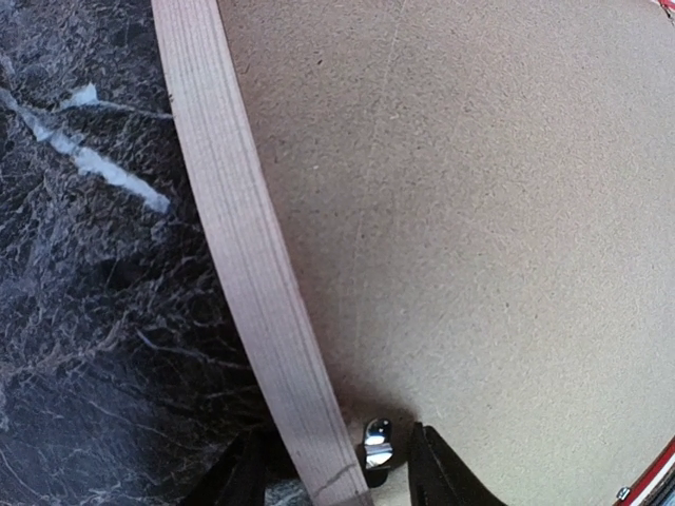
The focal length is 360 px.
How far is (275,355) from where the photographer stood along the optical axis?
0.281ft

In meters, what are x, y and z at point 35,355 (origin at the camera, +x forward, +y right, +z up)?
(0.078, -0.085, -0.029)

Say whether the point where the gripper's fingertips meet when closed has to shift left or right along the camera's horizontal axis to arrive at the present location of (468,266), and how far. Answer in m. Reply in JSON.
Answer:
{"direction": "right", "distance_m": 0.040}

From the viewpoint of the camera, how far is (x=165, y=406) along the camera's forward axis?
8.9 centimetres

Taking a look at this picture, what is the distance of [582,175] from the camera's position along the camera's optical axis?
11.2 cm

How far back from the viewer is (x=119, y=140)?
0.081m

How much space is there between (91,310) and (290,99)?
78 millimetres

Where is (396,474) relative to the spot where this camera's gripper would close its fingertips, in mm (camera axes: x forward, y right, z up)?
(10, 20, -18)

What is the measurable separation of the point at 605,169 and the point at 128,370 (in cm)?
18.3

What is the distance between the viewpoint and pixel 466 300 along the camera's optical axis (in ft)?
0.343

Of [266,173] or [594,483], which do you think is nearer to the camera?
[266,173]

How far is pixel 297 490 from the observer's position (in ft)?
0.328

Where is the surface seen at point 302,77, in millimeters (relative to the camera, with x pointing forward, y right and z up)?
(91, -7, 48)

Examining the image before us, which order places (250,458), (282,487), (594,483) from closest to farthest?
1. (250,458)
2. (282,487)
3. (594,483)

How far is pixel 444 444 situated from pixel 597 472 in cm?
14.1

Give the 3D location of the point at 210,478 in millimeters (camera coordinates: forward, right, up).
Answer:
(65, -25, -48)

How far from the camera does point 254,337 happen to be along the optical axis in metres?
0.085

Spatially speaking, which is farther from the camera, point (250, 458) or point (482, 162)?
point (482, 162)

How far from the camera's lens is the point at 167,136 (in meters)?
0.084

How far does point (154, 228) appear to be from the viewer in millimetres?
85

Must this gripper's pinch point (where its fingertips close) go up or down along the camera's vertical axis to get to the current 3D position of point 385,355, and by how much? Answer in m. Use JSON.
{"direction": "up", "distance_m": 0.025}

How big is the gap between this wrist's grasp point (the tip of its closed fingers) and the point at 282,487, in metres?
0.027

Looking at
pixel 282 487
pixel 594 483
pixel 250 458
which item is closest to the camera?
pixel 250 458

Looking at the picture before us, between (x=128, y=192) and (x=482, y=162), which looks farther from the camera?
(x=482, y=162)

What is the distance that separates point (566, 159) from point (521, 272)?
47 millimetres

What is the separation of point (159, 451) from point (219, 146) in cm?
8.8

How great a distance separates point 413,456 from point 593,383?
96 mm
